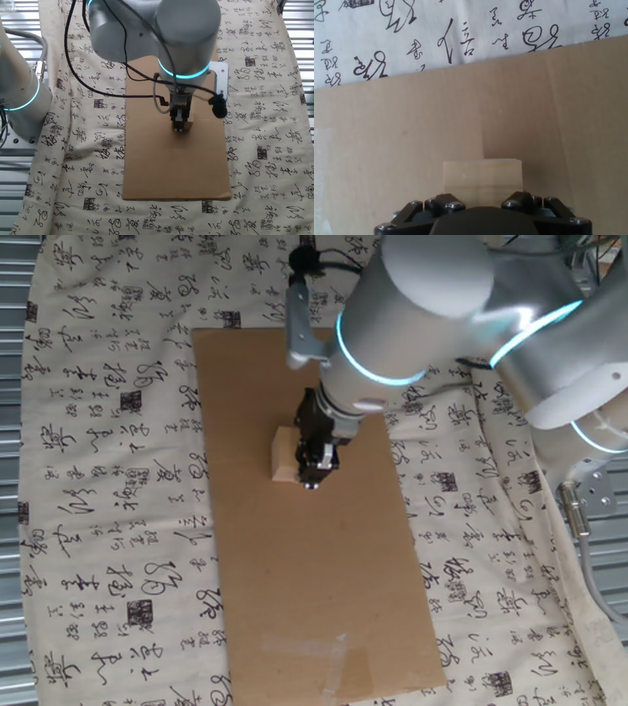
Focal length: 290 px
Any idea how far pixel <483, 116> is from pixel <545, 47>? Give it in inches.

4.0 inches.

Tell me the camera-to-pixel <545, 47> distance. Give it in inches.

12.7 inches.

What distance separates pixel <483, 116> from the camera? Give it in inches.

12.6 inches.

